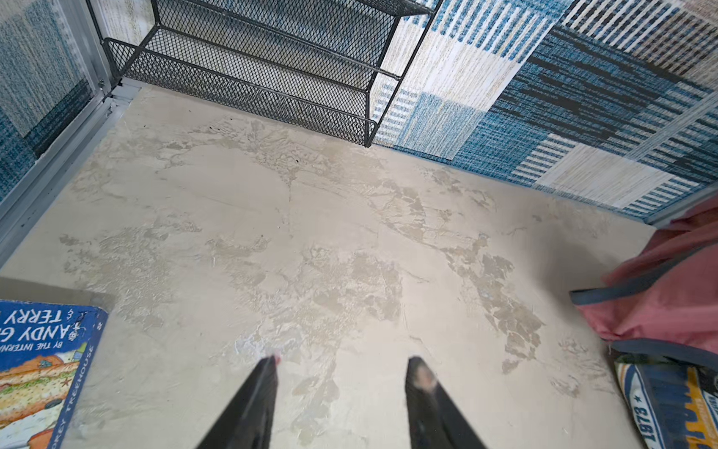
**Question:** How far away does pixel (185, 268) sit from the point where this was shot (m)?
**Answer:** 0.313

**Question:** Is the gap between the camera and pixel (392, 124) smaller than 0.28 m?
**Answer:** no

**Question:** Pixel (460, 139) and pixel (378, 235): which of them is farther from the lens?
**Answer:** pixel (460, 139)

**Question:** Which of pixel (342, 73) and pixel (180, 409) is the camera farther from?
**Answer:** pixel (342, 73)

